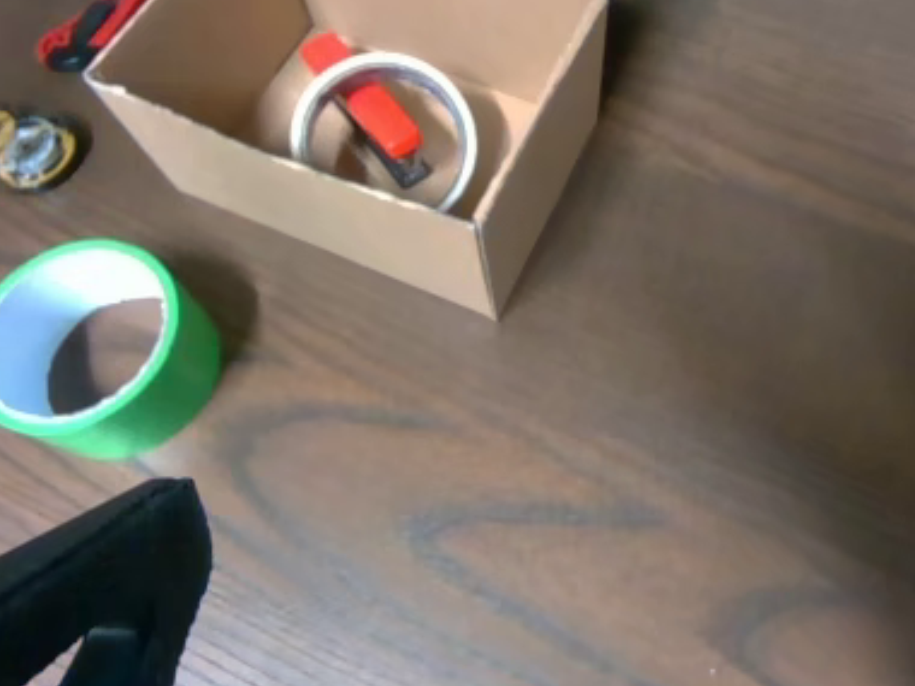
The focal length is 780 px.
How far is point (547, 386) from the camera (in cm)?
37.7
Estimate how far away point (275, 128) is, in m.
0.441
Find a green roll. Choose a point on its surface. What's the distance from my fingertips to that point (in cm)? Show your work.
Where the fingertips would meet: at (569, 538), depth ≈ 9.5 cm
Green roll: at (92, 275), depth ≈ 36.8 cm
Forward = object depth − fingertip depth = 36.8 − 9.5 = 27.3 cm
Right of the fingertips ≈ -22.6 cm
Down from the fingertips ≈ -2.4 cm
Distance = √(forward² + right² + down²) = √(27.3² + (-22.6)² + (-2.4)²) = 35.5 cm
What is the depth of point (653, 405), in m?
0.374
